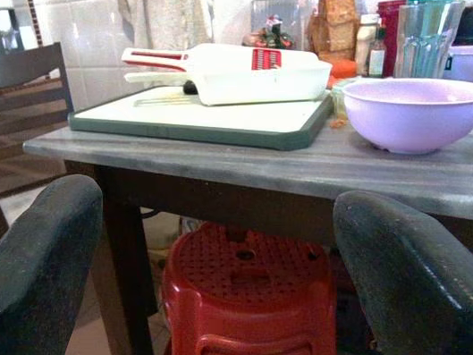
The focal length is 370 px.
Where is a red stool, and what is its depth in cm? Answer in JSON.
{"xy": [250, 301], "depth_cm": 58.5}
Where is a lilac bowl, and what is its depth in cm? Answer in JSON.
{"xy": [409, 115], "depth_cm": 34.7}
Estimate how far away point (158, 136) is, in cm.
50.5
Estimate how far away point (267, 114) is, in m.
0.508
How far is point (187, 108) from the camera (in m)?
0.579
